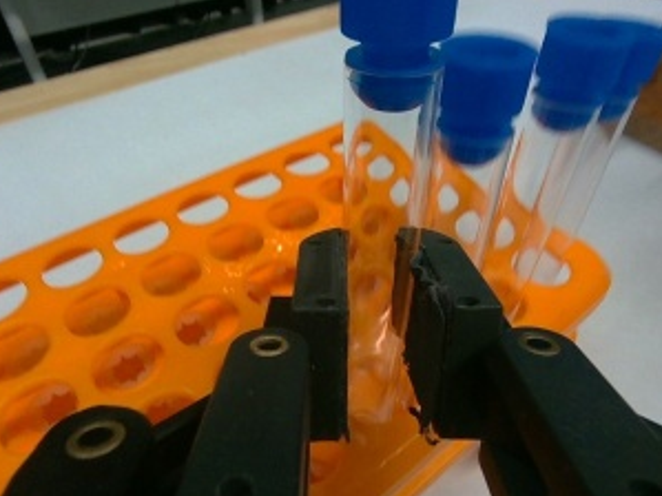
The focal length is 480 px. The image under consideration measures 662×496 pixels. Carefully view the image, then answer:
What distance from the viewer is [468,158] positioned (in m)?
0.075

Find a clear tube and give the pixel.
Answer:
(381, 211)

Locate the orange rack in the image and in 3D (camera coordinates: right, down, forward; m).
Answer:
(83,322), at (-0.071, 0.021, 0.137)

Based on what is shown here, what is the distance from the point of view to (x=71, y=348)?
4.96 inches

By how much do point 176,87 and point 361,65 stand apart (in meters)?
0.312

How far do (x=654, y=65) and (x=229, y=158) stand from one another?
0.213m

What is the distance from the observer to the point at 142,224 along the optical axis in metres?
0.163

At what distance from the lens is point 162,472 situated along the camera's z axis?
0.064 m

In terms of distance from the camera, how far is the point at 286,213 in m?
0.169

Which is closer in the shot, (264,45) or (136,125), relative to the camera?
(136,125)

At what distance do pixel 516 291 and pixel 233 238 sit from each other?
0.292 ft

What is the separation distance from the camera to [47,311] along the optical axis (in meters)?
0.135

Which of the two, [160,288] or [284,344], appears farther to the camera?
[160,288]

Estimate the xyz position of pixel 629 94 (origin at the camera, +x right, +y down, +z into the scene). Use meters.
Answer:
(0.068, -0.035, 0.108)

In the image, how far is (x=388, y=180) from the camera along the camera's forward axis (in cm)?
6.7

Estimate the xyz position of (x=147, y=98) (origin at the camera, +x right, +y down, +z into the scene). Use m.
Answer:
(-0.124, -0.101, 0.326)

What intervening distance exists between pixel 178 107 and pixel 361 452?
279mm

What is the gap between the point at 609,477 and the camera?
0.048 metres

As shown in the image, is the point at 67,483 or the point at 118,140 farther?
the point at 118,140
